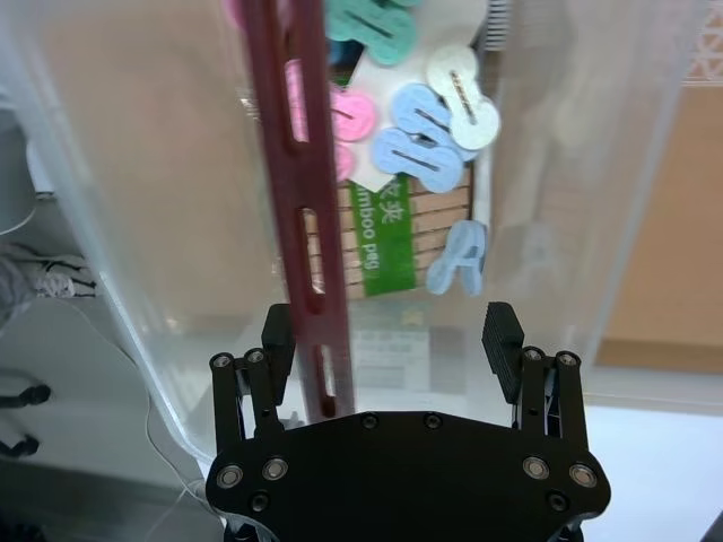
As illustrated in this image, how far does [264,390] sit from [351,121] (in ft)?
0.500

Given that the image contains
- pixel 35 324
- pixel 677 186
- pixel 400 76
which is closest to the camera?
pixel 400 76

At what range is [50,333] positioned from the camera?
1244mm

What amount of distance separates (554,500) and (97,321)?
132.1 cm

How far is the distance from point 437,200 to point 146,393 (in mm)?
1334

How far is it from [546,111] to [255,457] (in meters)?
0.241

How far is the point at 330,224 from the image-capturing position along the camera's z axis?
0.123 metres

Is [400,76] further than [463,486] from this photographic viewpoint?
Yes

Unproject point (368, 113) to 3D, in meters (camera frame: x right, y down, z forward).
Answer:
(0.005, -0.083, 0.234)

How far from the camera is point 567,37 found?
22.9cm

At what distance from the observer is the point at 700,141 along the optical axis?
257 millimetres

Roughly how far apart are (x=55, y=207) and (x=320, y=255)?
1096 mm

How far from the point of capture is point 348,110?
0.232 metres

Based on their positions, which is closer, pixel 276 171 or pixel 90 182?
pixel 276 171

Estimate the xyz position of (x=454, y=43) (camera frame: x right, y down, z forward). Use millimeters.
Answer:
(47, -112, 217)

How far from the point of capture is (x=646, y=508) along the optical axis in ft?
1.313

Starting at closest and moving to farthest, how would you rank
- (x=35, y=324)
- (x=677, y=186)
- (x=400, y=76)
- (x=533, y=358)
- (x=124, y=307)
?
(x=533, y=358)
(x=124, y=307)
(x=400, y=76)
(x=677, y=186)
(x=35, y=324)

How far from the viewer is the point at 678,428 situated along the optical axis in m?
0.341

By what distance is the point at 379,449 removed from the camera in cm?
11.4

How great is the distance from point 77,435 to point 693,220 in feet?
5.956

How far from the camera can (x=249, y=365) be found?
15.1 cm

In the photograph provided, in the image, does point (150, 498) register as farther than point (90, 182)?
Yes

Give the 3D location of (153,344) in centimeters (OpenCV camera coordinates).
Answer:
(-9.4, 3.4, 20.2)
